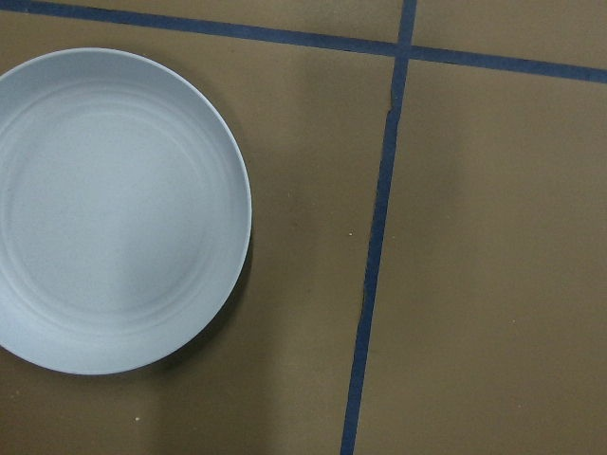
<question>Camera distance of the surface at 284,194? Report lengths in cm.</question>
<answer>About 33.1 cm.</answer>
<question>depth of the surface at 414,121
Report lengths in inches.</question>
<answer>About 12.9 in.</answer>
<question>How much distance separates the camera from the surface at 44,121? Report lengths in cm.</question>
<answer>About 31.3 cm.</answer>
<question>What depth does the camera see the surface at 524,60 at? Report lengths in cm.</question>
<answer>About 32.3 cm.</answer>
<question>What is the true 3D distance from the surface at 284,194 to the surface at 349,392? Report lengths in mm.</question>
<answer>About 159 mm.</answer>
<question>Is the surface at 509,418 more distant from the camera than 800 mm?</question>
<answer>No.</answer>
